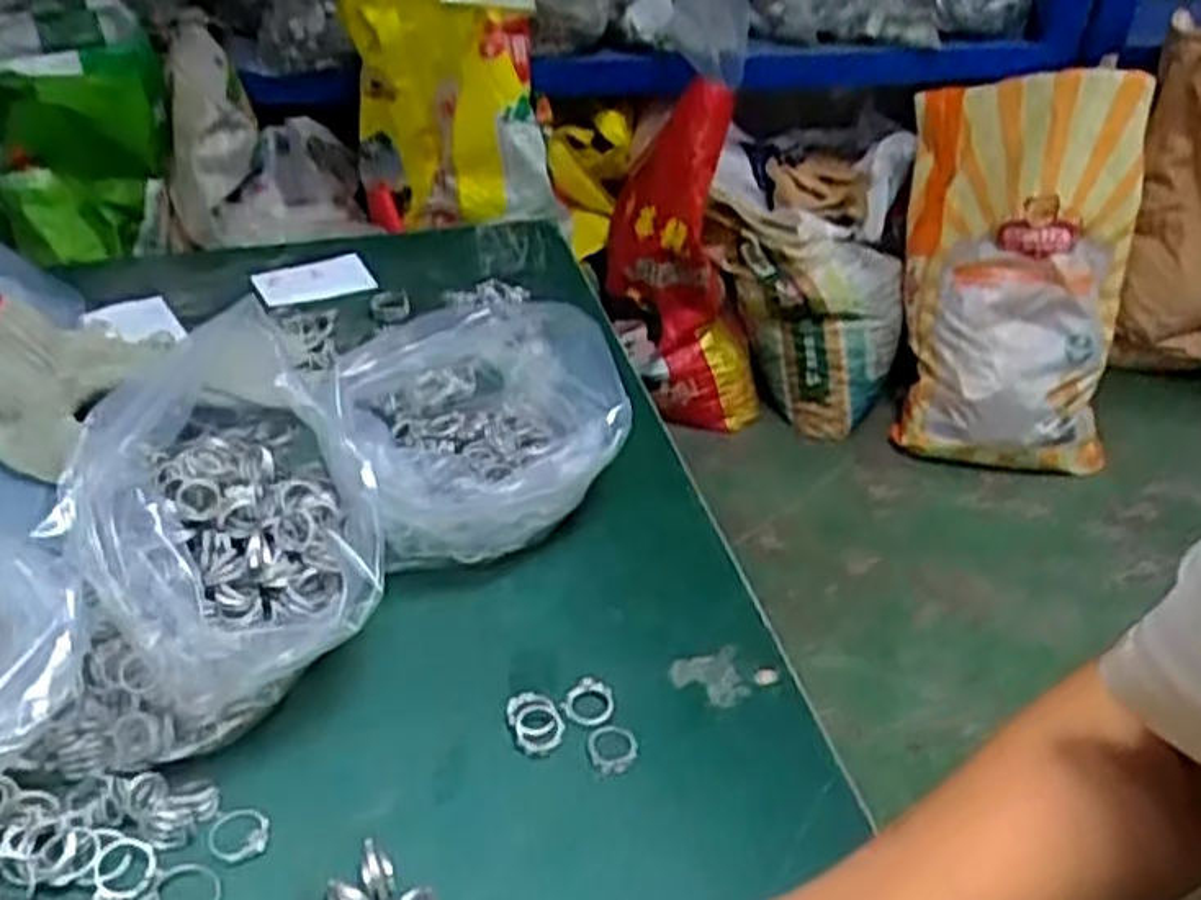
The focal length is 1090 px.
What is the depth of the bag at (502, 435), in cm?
55.4
